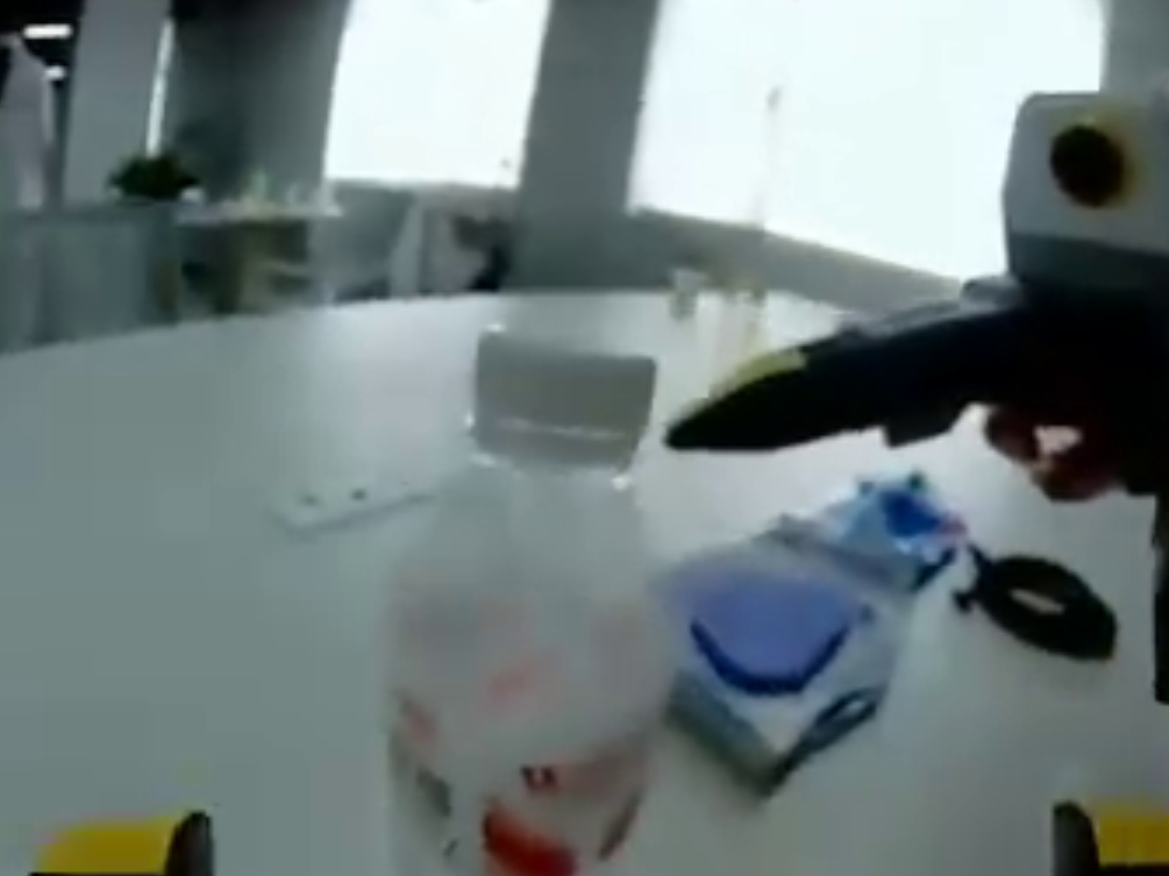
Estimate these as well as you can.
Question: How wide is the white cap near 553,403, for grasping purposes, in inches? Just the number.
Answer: 0.7

